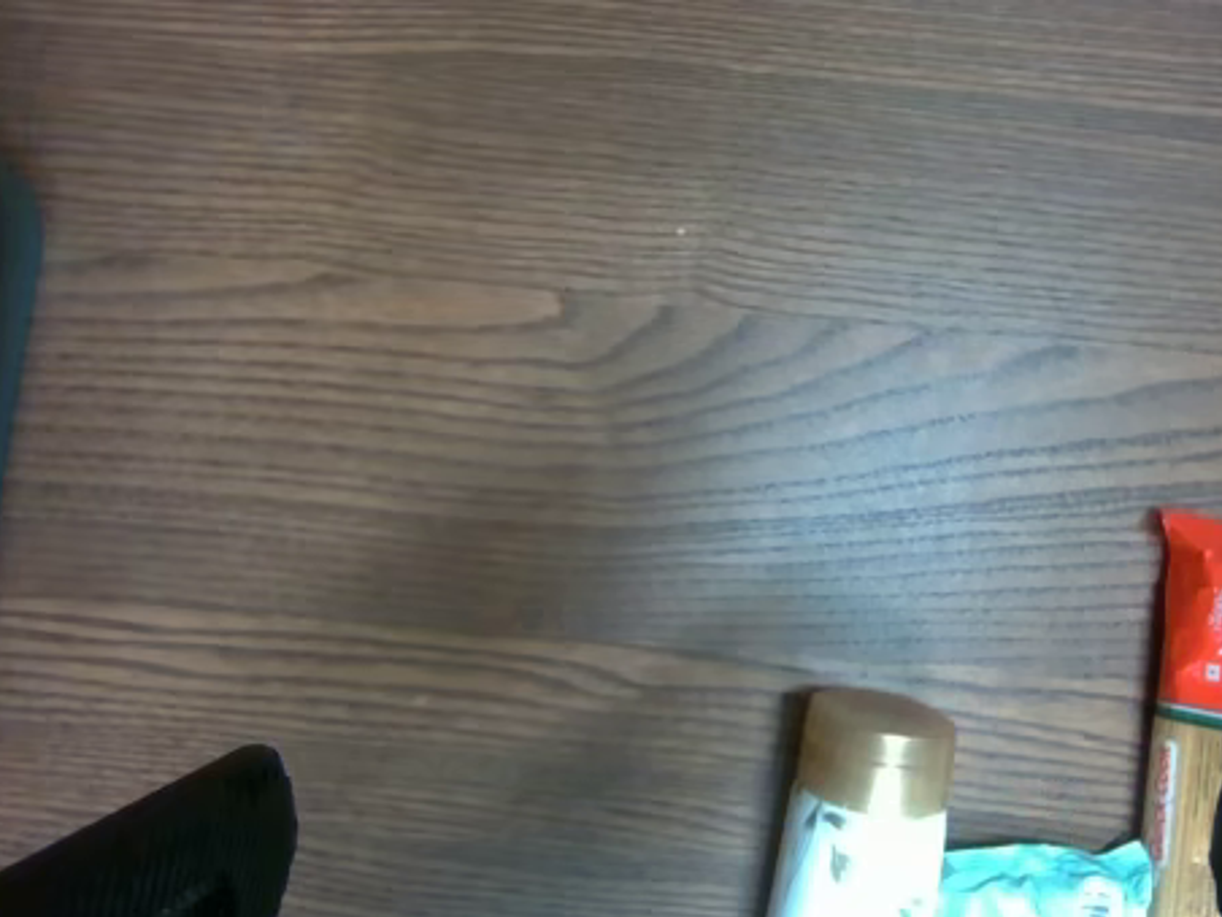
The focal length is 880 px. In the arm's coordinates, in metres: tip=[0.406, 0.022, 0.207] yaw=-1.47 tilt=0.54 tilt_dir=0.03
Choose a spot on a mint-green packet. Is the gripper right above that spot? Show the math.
Mint-green packet: pixel (1042, 904)
Where the gripper would land: (710, 636)
Error right in the picture ≈ 0.107 m
Error up in the picture ≈ -0.083 m
Picture right, in the arm's axes = (cos(yaw), sin(yaw)) = (cos(-1.47), sin(-1.47)) = (0.101, -0.995)
Picture up, in the arm's axes = (-sin(yaw), cos(yaw)) = (0.995, 0.101)
Move = error right × picture right + error up × picture up = 0.107 × (0.101, -0.995) + (-0.083) × (0.995, 0.101) = (-0.072, -0.115) m
Goal = tip + move = (0.406, 0.022) + (-0.072, -0.115) = (0.334, -0.093) m
Distance to move = √((-0.072)² + (-0.115)²) = 0.136 m
Lined up (within 0.02 m)? 0.136 ≥ 0.02, so no
